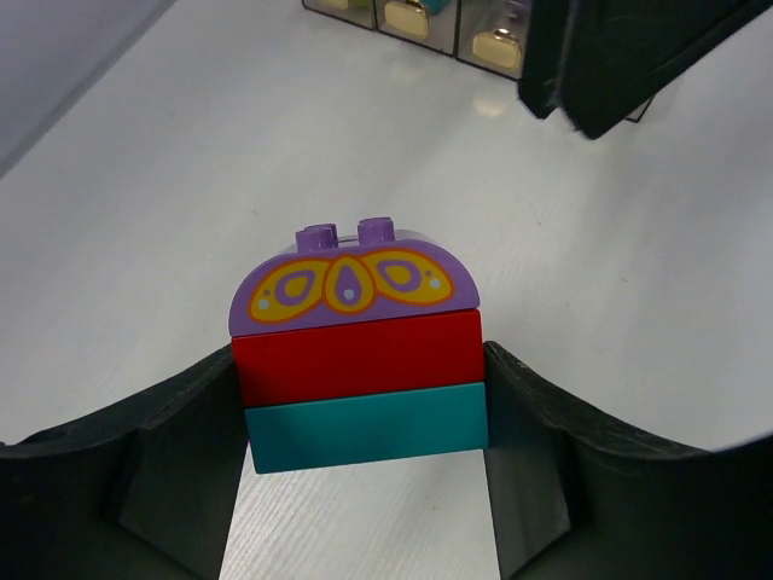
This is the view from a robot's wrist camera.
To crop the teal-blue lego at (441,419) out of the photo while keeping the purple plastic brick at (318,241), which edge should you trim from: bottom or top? Bottom
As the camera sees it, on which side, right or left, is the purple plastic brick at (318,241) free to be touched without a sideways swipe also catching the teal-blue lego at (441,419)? Left
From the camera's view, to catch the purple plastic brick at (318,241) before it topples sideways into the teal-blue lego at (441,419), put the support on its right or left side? Right
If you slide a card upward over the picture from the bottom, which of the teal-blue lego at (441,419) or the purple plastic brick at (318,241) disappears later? The purple plastic brick
